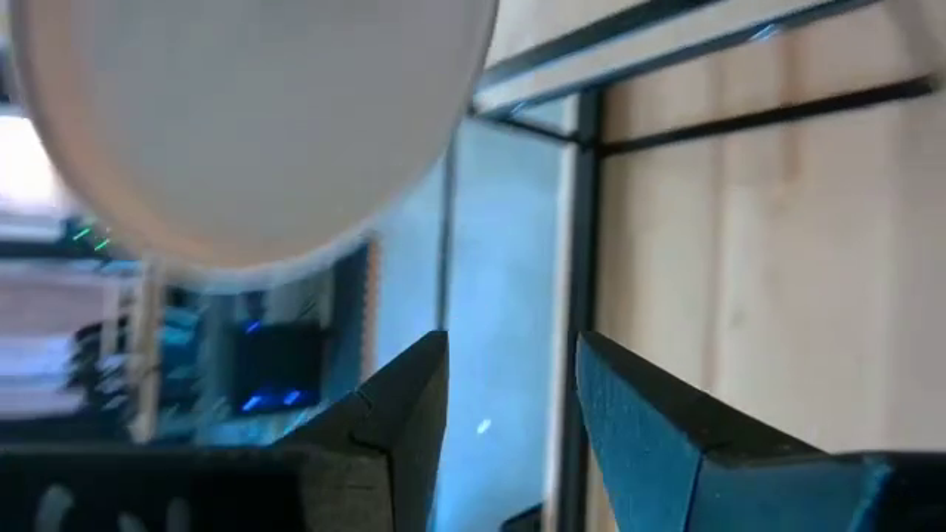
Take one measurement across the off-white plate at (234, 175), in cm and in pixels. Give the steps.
Actual size ≈ 14.3 cm
Edges: (46, 144), (445, 144)
Size in pixels = 445 - 46 = 399 px
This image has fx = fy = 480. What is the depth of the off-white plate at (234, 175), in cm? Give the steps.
Distance = focal length * actual size / size in pixels = 480 * 14.3 / 399 = 17.2 cm
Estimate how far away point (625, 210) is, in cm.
38.1
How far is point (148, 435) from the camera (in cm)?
241.2
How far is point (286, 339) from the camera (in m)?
2.708
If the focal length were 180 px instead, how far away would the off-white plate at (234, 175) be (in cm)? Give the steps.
Distance = focal length * actual size / size in pixels = 180 * 14.3 / 399 = 6.5 cm
